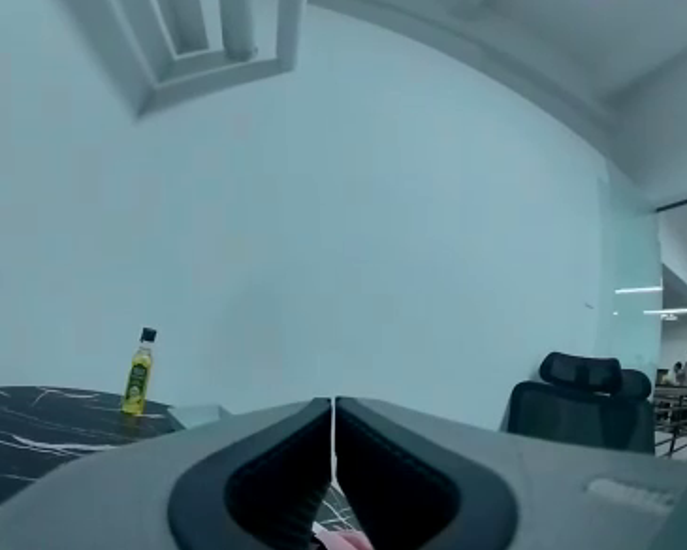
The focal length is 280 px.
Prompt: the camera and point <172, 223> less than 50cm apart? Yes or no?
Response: no

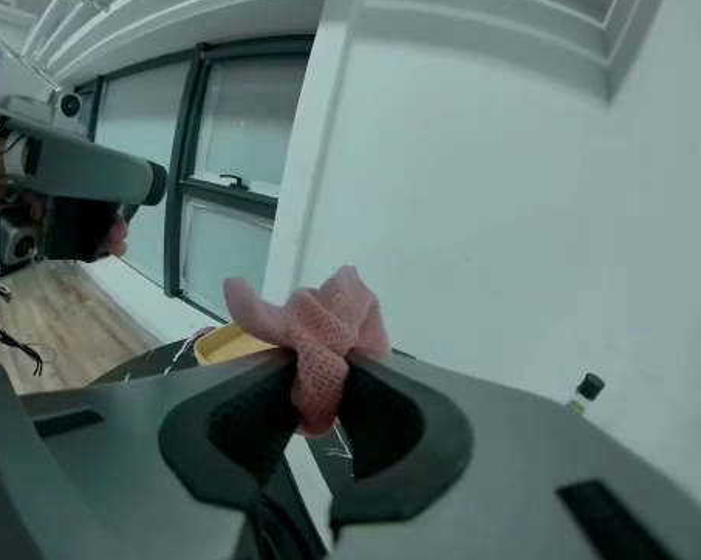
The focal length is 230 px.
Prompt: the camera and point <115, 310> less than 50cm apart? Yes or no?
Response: no

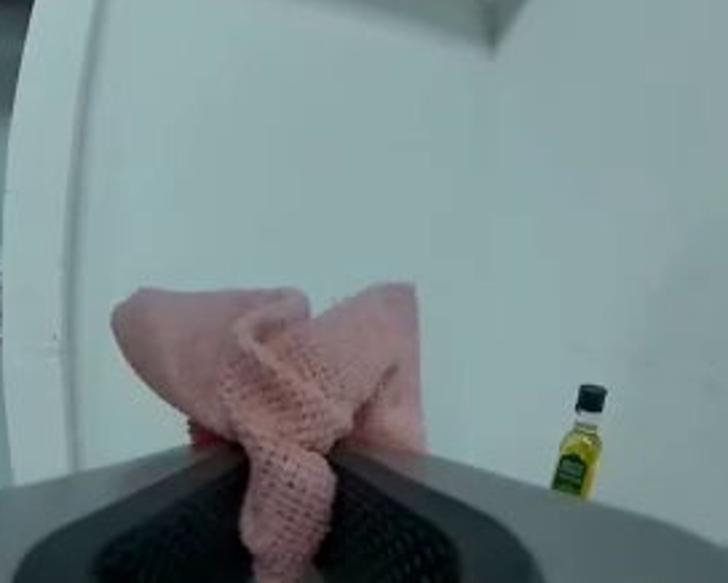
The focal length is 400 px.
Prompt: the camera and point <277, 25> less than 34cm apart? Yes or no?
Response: no

